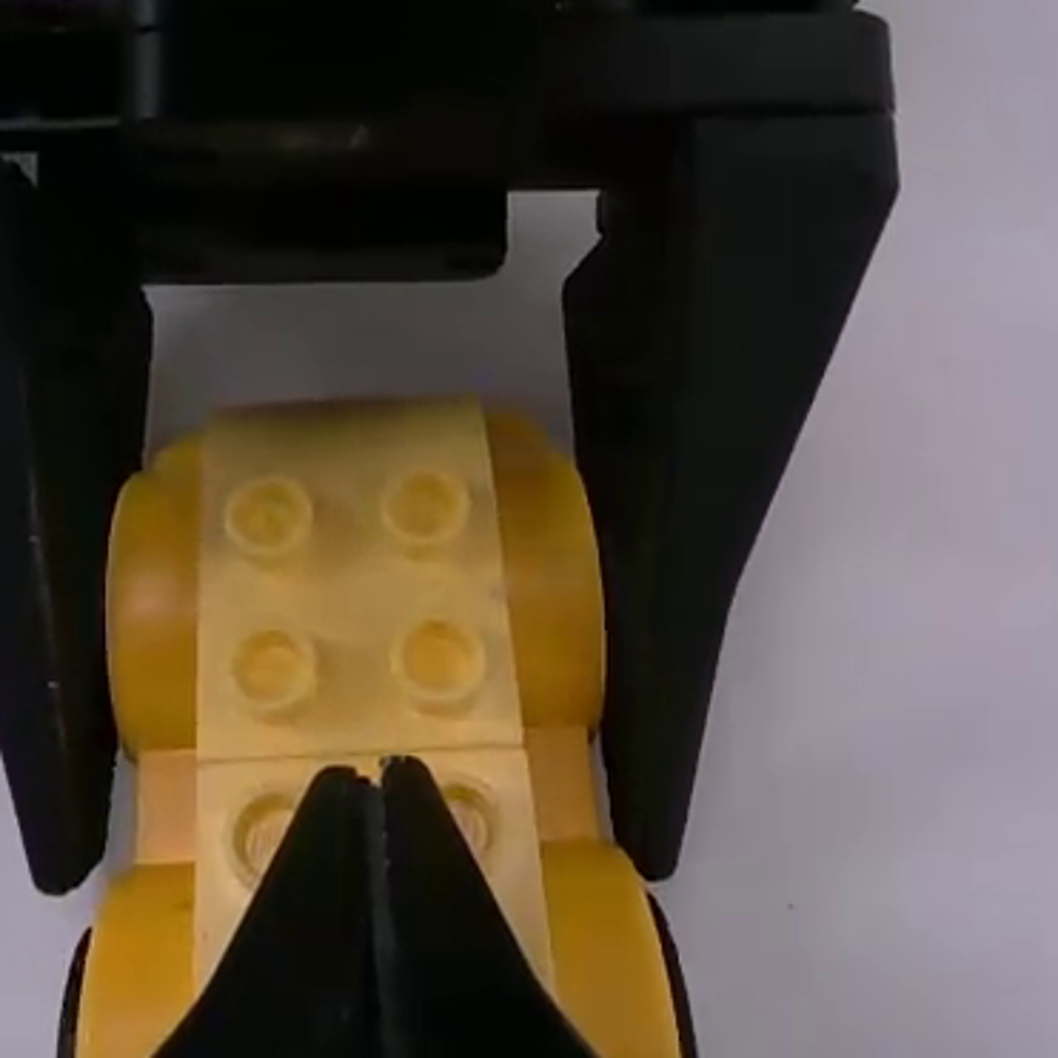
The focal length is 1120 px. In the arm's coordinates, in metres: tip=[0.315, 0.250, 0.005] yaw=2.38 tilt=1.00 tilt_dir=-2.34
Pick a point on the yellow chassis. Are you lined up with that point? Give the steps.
Yellow chassis: pixel (357, 608)
Going straight down, the gripper lands at: (372, 901)
Gap right in the image: about -0.001 m
Gap up in the image: about 0.021 m
Image right, in the arm's axes = (cos(yaw), sin(yaw)) = (cos(2.38), sin(2.38)) = (-0.724, 0.690)
Image up, in the arm's axes = (-sin(yaw), cos(yaw)) = (-0.690, -0.724)
Move = gap right * image right + gap up * image up = -0.001 * (-0.724, 0.690) + 0.021 * (-0.690, -0.724) = (-0.014, -0.016) m
Goal = tip + move = (0.315, 0.250) + (-0.014, -0.016) = (0.301, 0.234) m
Distance to move = sqrt((-0.014)^2 + (-0.016)^2) = 0.021 m
Lined up (within 0.02 m)? 0.021 >= 0.02, so no
